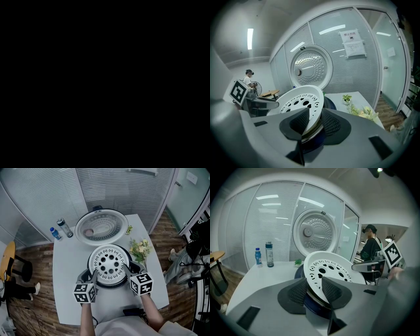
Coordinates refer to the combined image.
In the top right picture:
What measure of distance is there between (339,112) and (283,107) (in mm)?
211

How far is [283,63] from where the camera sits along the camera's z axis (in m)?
1.559

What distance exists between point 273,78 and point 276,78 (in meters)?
0.512

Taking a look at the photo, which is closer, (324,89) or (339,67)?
(339,67)

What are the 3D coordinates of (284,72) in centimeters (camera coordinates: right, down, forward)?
(-111.7, -40.3, 167.2)

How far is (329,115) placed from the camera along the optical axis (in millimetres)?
77

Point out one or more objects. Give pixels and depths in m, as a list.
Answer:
- white perforated steamer tray (301, 98): 0.193 m

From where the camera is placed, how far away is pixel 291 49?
1.213m

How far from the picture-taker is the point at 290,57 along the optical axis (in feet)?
4.262

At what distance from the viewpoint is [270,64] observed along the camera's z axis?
7.884 feet

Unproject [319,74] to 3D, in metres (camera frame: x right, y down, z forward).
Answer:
(0.025, -0.045, 0.249)

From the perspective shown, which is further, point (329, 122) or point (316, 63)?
point (316, 63)

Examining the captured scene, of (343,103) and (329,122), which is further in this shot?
(343,103)

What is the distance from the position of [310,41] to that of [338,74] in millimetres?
905

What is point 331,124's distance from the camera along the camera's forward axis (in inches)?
2.70

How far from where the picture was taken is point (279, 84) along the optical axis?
7.202 ft

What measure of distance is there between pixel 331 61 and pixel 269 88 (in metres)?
3.714

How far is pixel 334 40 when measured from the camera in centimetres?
66.0
